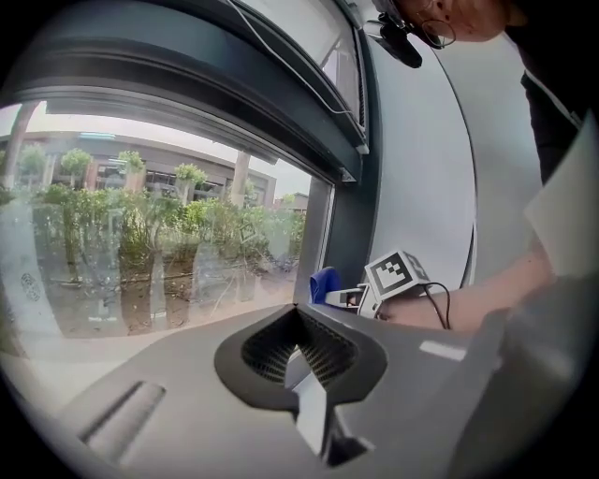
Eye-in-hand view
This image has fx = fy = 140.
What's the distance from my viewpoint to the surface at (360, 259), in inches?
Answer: 14.1 in
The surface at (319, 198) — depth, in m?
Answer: 0.407 m
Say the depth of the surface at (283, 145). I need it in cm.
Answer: 21.0 cm
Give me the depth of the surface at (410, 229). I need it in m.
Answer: 0.298 m
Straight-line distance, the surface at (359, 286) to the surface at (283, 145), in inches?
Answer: 10.7 in
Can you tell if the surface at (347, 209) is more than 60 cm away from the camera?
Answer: no
